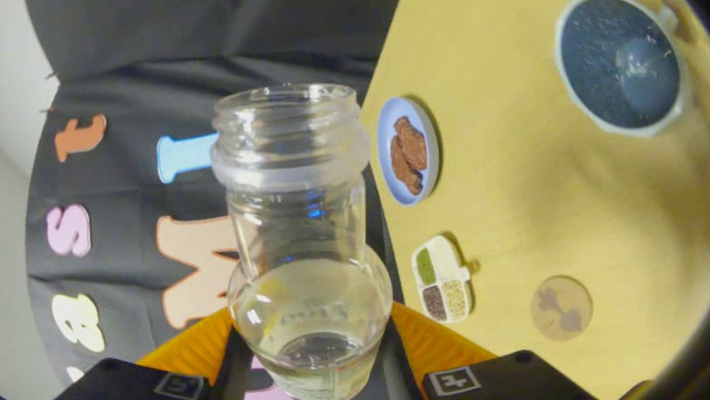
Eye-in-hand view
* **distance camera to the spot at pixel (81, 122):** 83.1 cm
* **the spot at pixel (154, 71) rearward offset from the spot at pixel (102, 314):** 34.4 cm
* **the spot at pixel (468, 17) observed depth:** 34.1 cm
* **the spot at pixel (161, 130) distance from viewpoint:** 86.6 cm
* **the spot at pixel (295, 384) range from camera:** 11.2 cm
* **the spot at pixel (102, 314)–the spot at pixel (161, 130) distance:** 76.3 cm
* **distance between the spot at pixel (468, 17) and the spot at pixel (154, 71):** 123.5 cm
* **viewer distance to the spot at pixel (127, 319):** 61.4 cm
